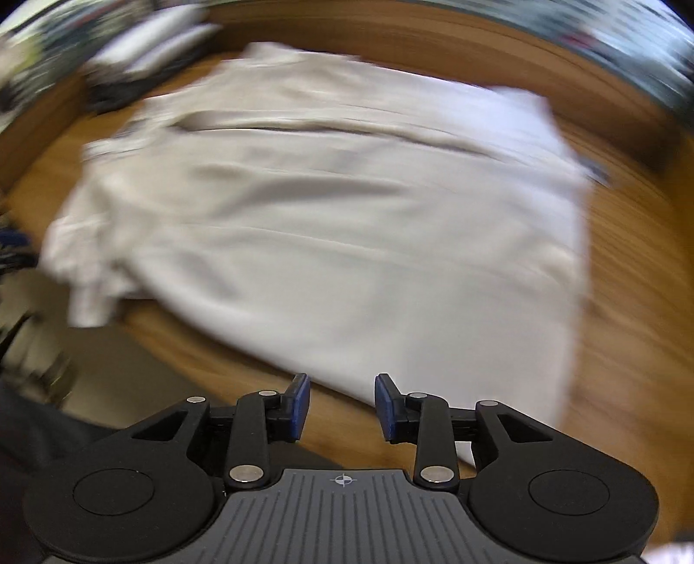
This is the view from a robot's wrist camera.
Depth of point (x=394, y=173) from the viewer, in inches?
13.5 in

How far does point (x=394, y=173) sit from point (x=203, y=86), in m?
0.440 m

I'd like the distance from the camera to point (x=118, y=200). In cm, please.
34.7 cm

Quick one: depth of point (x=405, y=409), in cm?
10.1 cm

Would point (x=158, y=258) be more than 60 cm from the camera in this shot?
no

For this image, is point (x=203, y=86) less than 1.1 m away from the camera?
yes

